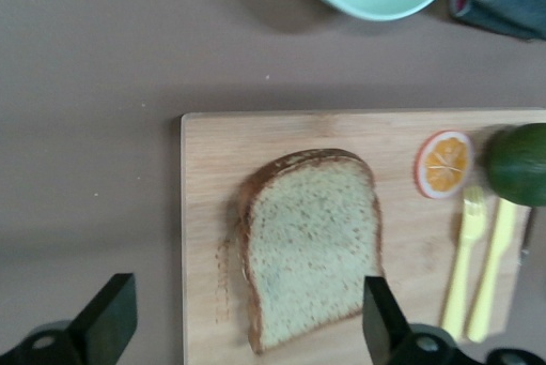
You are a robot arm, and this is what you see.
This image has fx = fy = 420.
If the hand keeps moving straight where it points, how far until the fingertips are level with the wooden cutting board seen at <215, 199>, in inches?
Roughly 4.7 inches ahead of the tips.
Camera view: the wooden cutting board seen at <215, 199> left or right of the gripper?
I'm going with left.
